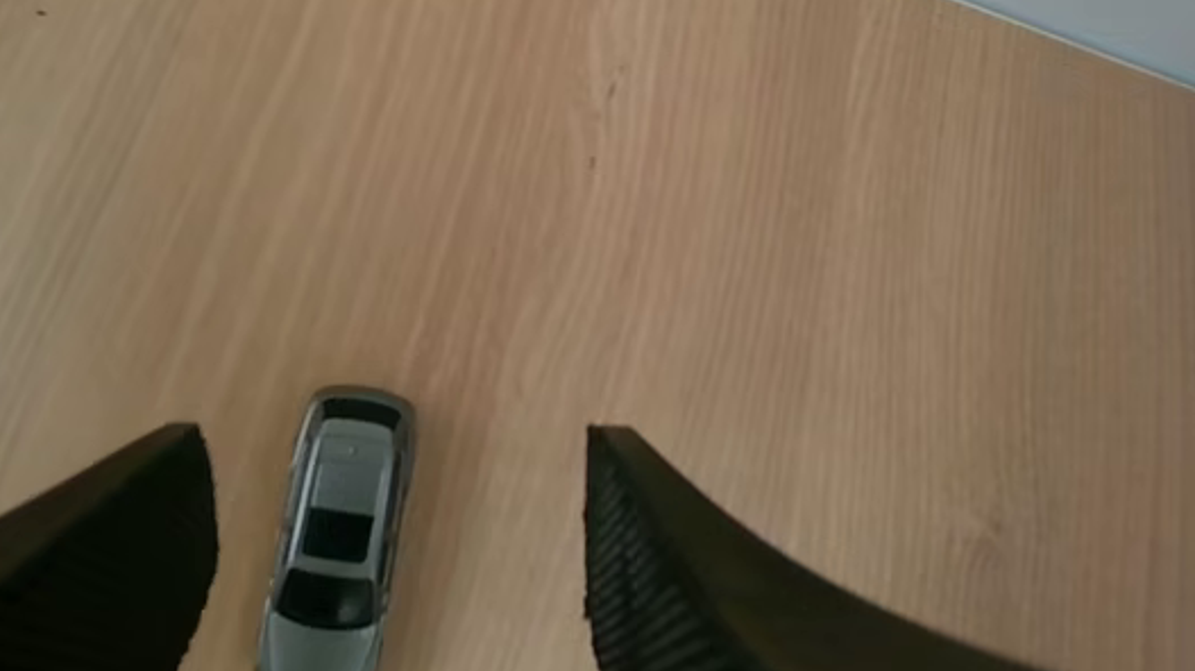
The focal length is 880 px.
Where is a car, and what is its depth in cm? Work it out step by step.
Location: (323, 624)
Edge pixels: (280, 538), (392, 557)
Apparent size = √((392 - 280)² + (557 - 538)²) = 114 px
Actual size ≈ 2.4 cm
Distance from the camera = focal length × actual size / apparent size = 880 × 2.4 / 114 = 18.5 cm
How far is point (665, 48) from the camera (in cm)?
25.4
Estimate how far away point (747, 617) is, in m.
0.071
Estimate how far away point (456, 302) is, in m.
0.222
